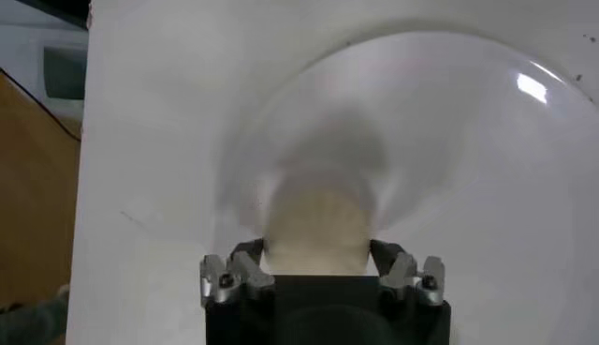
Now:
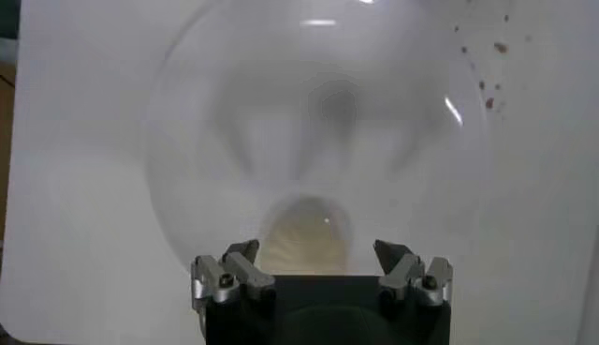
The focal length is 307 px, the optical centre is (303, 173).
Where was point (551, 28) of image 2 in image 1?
out of view
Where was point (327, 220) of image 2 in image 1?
hidden
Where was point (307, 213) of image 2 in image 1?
hidden
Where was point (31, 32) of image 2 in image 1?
[95, 123]
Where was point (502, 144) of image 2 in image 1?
out of view
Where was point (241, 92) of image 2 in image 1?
[317, 174]
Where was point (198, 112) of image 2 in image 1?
[269, 200]
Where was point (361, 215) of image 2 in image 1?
[466, 312]
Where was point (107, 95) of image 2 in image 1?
[169, 184]
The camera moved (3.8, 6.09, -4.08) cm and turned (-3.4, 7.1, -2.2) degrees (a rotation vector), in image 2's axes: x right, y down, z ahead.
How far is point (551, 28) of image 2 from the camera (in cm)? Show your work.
Same point in image 1: out of view, so can't triangulate
Depth ≈ 30.9 cm
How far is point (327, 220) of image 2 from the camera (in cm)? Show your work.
Same point in image 1: hidden, so can't triangulate
Depth ≈ 30.6 cm
